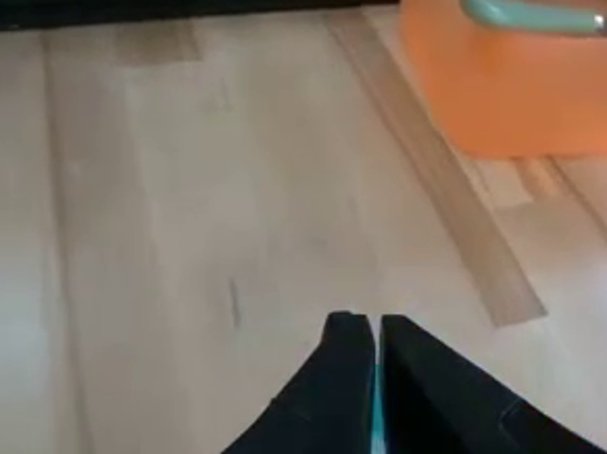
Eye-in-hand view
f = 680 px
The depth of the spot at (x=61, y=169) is ten inches.
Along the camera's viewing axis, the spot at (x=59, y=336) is nine inches out.
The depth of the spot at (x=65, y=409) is eight inches.
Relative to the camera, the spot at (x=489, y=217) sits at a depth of eleven inches.
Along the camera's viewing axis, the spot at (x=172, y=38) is thirteen inches out.
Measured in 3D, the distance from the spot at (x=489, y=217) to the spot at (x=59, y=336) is seven inches.
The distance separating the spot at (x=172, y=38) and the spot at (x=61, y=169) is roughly four inches.
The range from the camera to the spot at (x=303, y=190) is eleven inches.
